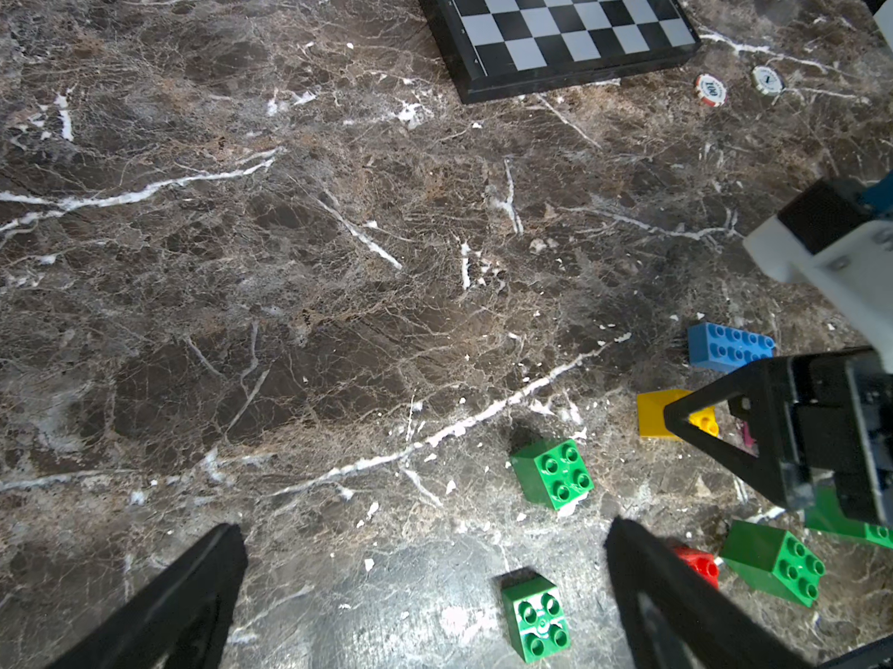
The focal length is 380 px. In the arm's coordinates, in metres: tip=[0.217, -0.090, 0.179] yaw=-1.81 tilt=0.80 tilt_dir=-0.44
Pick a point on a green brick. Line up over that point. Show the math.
Green brick: pixel (533, 614)
Spot straight below the gripper: (370, 485)
Offset right in the image ≈ 0.100 m
Offset up in the image ≈ -0.069 m
Image right, in the arm's axes = (cos(yaw), sin(yaw)) = (cos(-1.81), sin(-1.81)) = (-0.237, -0.972)
Image up, in the arm's axes = (-sin(yaw), cos(yaw)) = (0.972, -0.237)
Move = offset right * image right + offset up * image up = 0.100 * (-0.237, -0.972) + (-0.069) * (0.972, -0.237) = (-0.091, -0.081) m
Target = tip + move = (0.217, -0.090) + (-0.091, -0.081) = (0.126, -0.171) m
Distance to move = sqrt((-0.091)^2 + (-0.081)^2) = 0.122 m
Lined up before the move (within 0.02 m)? 0.122 >= 0.02, so no
